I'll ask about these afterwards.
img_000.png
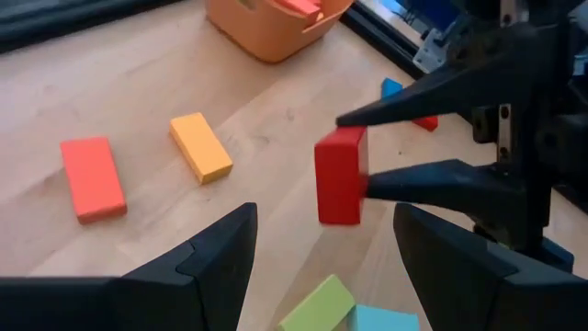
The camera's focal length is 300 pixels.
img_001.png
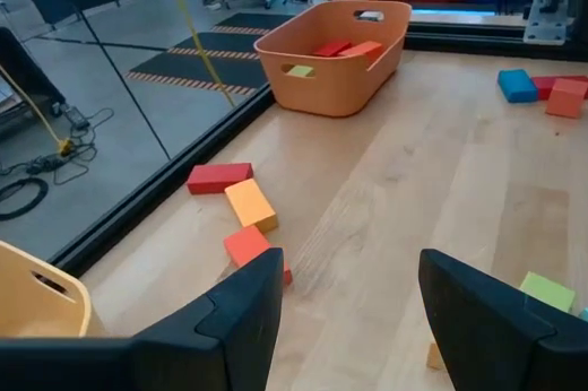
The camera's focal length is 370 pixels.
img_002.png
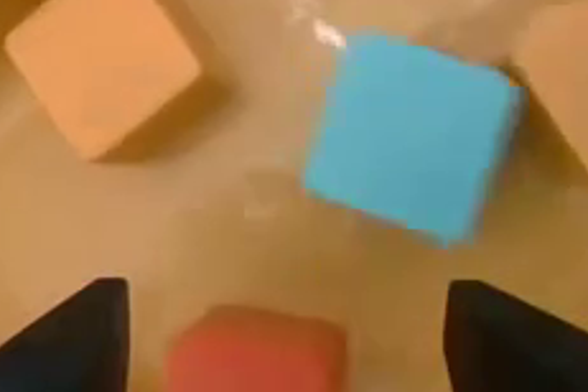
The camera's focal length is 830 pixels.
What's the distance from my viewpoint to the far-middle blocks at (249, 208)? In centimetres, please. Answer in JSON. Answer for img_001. {"answer_cm": 32.0}
